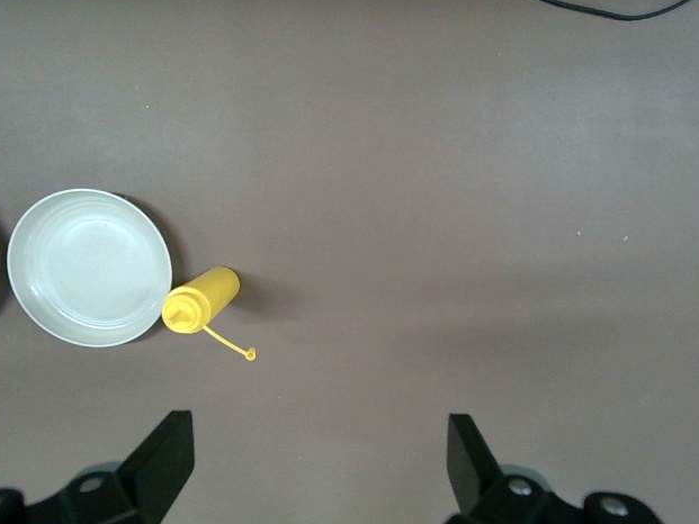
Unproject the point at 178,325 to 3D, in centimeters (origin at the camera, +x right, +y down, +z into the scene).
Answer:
(-16.6, 6.2, 42.1)

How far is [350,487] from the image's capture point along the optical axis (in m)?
0.62

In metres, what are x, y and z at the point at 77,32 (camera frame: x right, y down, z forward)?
(-0.322, -0.272, 0.514)

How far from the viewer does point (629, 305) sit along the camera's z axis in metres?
0.59

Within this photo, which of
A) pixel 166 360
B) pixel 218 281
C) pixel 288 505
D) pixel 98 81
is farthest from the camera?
pixel 288 505

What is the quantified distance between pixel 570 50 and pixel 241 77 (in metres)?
0.41

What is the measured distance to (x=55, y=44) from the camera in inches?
20.32

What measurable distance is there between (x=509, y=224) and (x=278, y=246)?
300 millimetres

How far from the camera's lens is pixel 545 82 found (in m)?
0.54

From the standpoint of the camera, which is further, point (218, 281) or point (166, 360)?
point (166, 360)

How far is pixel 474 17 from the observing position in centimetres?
52.3

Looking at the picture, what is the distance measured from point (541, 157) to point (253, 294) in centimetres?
41.0

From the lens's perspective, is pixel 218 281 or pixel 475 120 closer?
pixel 218 281

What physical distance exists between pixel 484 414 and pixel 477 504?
1.821 ft

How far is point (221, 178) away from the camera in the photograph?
54.5 cm

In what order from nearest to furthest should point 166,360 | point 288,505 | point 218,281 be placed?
point 218,281 → point 166,360 → point 288,505

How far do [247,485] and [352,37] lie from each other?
2.021 feet

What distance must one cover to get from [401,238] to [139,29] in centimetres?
40.4

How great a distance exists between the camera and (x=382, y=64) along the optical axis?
52.9cm

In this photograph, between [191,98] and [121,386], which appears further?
[121,386]

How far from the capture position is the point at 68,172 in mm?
540

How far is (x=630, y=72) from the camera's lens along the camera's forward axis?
539mm

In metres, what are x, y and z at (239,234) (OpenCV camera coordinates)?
(-0.141, -0.035, 0.557)
